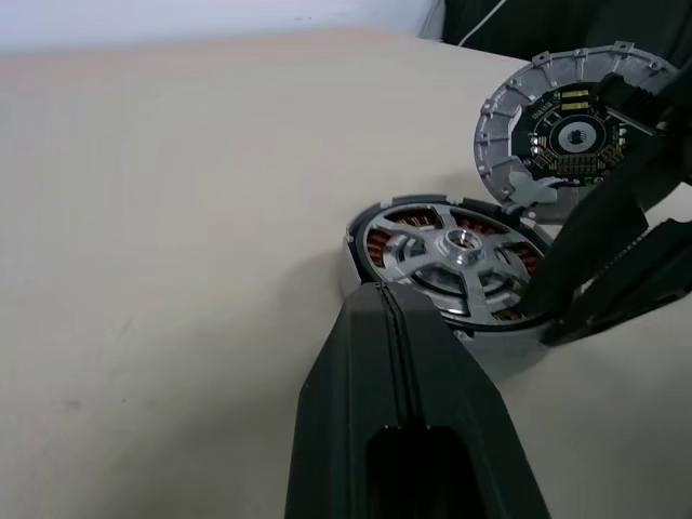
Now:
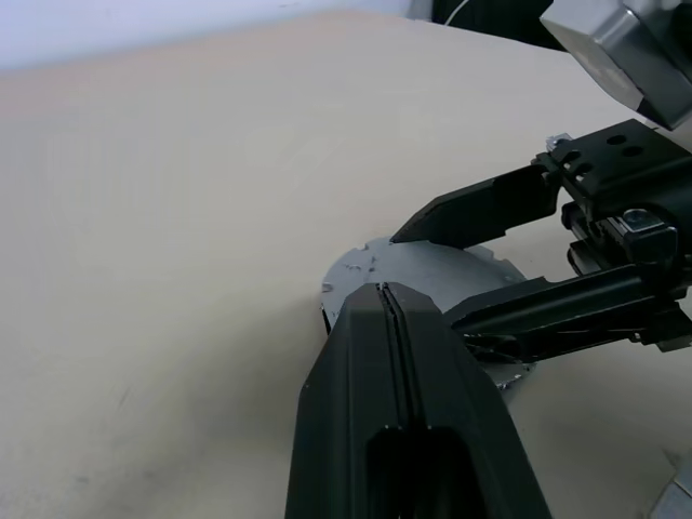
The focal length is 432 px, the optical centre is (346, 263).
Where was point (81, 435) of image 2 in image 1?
[74, 359]
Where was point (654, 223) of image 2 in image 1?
moved
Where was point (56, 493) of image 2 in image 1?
[43, 414]
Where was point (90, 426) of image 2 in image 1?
[85, 352]
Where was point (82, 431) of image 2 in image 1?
[76, 356]
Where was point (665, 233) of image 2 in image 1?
moved
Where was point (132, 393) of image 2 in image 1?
[134, 323]
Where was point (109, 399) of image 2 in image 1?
[108, 327]
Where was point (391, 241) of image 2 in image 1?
moved
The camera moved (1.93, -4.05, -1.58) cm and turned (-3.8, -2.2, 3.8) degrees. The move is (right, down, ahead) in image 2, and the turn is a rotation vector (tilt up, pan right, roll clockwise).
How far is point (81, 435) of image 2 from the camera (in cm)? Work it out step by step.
In image 1: (74, 359)
Lens distortion: small
Corrected for the turn = (74, 359) rotated by (3.8, 2.2, -3.8) degrees = (106, 344)
Disparity in y = 344 - 435 = -91 px
Pixels from centre = 344 - 263 = 81 px
Depth = (focal length × move down - pixels from centre × move ahead) / disparity = (432 × (-4.05) - 81 × (-1.58)) / (-91) = (-1749.6 - (-127.98)) / (-91) = -1621.62 / (-91) = 17.8 cm
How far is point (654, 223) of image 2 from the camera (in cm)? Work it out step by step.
In image 1: it moved, so can't triangulate
Depth by eye ≈ 11.6 cm
